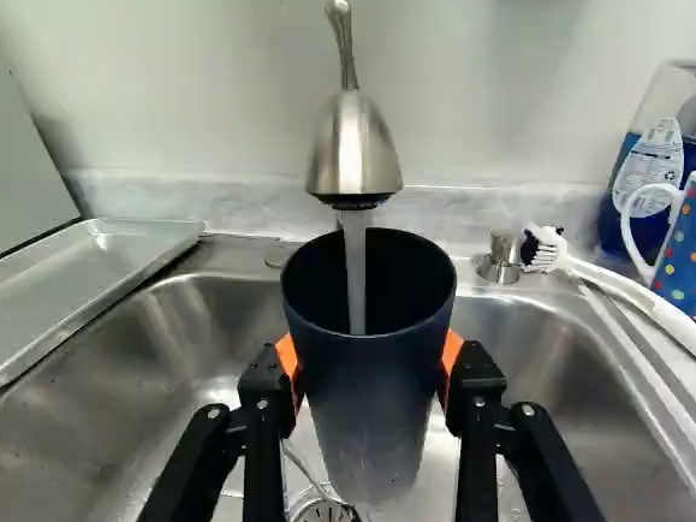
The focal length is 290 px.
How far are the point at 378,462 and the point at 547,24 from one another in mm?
459

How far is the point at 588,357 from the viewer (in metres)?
0.246

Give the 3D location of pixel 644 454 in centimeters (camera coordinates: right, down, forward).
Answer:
(21.2, 13.7, 17.4)

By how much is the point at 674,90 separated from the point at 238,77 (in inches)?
20.38

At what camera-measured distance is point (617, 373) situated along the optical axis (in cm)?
22.0

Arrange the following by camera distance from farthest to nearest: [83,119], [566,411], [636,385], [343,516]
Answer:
[83,119] → [343,516] → [566,411] → [636,385]

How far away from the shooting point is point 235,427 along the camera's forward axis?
0.378 ft

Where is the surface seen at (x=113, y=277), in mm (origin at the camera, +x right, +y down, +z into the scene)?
(-303, 22, 386)

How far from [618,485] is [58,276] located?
649mm

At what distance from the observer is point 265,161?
0.460m

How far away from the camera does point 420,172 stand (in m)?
0.421

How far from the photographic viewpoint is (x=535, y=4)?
1.013 feet

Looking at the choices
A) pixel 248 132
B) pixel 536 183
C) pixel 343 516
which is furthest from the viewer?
pixel 248 132

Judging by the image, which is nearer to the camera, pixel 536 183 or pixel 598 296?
pixel 598 296

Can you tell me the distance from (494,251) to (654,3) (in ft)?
1.023

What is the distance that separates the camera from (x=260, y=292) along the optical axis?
0.382 m

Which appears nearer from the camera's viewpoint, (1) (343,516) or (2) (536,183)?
(1) (343,516)

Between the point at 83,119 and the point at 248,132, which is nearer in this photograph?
the point at 248,132

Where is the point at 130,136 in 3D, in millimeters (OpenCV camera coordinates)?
(-343, -195, 482)

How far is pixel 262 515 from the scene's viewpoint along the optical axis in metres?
0.080

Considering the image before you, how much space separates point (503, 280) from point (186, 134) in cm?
50.0

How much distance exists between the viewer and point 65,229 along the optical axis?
0.475 m

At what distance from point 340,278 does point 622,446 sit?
0.835 feet
